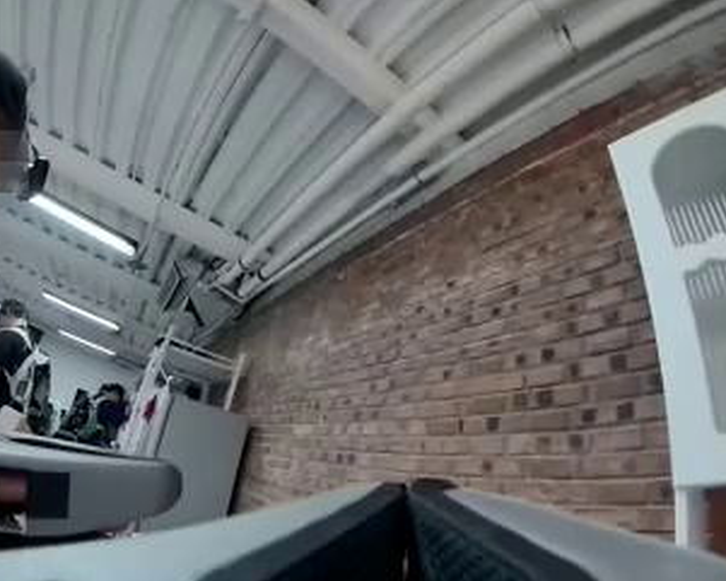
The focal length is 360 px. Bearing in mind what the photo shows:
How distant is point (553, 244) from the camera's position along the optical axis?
1.042 metres

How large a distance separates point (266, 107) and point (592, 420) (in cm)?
208.3

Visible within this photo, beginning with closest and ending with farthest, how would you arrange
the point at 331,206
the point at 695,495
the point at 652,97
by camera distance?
the point at 695,495
the point at 652,97
the point at 331,206

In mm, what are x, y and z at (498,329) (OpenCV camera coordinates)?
(422, 122, 1081)

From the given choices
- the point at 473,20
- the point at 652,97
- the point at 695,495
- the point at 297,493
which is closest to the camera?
the point at 695,495

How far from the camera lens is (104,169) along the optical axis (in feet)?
8.006

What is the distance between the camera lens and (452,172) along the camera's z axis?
5.253ft

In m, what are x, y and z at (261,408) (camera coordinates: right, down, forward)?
(-0.663, 0.758, 2.270)

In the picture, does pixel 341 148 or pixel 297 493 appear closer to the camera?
pixel 297 493

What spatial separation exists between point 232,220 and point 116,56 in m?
1.445

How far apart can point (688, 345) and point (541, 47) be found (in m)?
1.233

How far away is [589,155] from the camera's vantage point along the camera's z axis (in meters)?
1.060

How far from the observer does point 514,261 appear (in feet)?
3.749

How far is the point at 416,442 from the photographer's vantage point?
3.753ft

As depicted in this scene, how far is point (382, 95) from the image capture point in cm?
153.1

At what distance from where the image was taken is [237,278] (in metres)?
2.965

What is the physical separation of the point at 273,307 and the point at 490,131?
2.191 meters

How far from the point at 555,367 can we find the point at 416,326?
63.0 centimetres

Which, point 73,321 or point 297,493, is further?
point 73,321

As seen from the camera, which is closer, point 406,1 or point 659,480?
point 659,480

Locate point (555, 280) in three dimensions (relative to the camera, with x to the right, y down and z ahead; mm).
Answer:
(568, -30, 979)

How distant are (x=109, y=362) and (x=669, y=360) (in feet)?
17.825

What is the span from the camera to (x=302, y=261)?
2362mm
